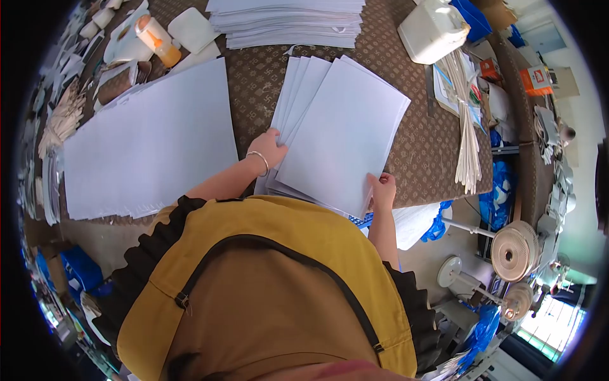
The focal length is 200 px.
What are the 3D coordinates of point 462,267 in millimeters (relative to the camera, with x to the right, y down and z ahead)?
(1547, 839, 1453)

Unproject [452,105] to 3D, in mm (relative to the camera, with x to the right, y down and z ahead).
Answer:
(558, -329, 589)

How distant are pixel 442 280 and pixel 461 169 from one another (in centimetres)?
141.2

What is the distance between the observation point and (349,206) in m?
0.53

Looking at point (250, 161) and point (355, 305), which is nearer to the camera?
point (355, 305)

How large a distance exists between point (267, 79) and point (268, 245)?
49.3cm

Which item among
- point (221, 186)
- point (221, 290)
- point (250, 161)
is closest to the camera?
point (221, 290)

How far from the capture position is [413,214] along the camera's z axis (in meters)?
1.13

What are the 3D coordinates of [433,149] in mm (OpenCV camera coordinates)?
(434, -133, 601)

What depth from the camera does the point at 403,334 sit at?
160 mm

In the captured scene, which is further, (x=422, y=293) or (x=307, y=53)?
(x=307, y=53)

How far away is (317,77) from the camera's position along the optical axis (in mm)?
503

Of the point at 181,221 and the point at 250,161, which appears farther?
the point at 250,161

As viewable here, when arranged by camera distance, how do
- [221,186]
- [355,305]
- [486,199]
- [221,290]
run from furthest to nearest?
[486,199] → [221,186] → [355,305] → [221,290]

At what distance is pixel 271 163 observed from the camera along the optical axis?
0.43 meters

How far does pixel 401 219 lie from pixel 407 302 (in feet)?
3.44

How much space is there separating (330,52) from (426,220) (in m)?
1.17

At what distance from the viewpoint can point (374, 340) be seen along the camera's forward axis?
0.504ft

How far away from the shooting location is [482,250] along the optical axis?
1372 millimetres

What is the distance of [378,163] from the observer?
542 mm

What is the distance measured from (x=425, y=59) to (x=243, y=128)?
0.70 m

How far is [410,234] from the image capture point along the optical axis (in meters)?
1.18

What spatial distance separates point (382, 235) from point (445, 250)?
156.7 cm
